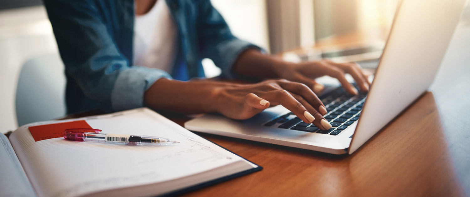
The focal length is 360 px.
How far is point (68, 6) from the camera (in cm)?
66.8
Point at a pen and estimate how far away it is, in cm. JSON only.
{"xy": [113, 137], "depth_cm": 42.9}
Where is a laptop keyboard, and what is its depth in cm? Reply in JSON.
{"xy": [335, 114], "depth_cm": 51.4}
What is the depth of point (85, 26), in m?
0.660
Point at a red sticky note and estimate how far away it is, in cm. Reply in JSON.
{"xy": [55, 130], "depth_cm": 47.3}
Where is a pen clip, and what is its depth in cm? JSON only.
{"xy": [83, 130], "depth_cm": 44.7}
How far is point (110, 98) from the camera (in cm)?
62.6
